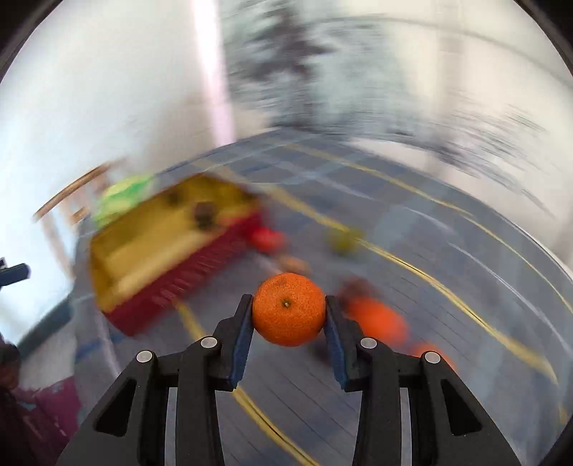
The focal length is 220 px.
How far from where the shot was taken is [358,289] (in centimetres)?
20.3

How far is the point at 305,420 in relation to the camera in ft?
0.429

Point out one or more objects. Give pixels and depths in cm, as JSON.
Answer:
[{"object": "orange", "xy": [288, 309], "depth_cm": 9.9}]

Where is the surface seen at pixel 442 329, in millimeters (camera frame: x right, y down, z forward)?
(162, 91, 175)

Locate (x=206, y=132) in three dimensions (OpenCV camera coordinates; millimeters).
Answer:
(-450, -610, 1051)

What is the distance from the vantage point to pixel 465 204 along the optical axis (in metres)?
0.351

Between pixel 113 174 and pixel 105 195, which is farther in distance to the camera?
pixel 113 174

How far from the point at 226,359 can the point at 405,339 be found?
179 mm

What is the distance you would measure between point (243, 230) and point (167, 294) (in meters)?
0.119

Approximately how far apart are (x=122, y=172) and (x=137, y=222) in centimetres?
81.9

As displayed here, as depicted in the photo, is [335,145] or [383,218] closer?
[383,218]

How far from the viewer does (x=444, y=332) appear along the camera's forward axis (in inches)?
6.80

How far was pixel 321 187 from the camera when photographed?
1.297ft

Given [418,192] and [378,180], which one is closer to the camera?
[418,192]

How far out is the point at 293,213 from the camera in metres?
0.335

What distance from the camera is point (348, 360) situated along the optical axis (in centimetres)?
6.9

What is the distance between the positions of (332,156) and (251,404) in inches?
21.15

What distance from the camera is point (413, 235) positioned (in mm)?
284
